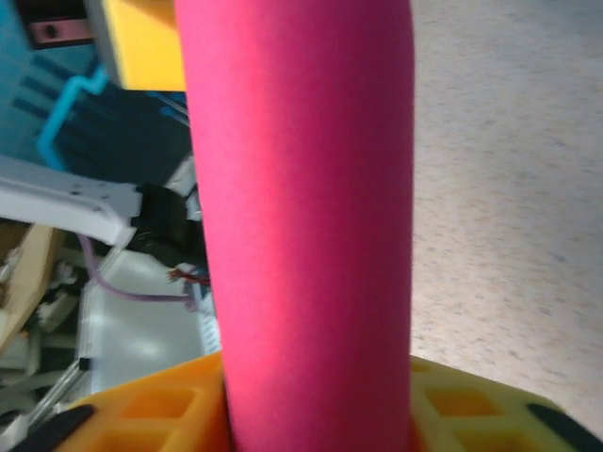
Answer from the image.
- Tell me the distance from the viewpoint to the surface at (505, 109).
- About 320 mm.
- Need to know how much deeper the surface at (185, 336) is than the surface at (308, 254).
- About 512 mm.
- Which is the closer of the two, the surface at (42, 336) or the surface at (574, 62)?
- The surface at (574, 62).
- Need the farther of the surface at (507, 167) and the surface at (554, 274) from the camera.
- The surface at (507, 167).
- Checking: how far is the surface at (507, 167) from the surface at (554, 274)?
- About 96 mm.
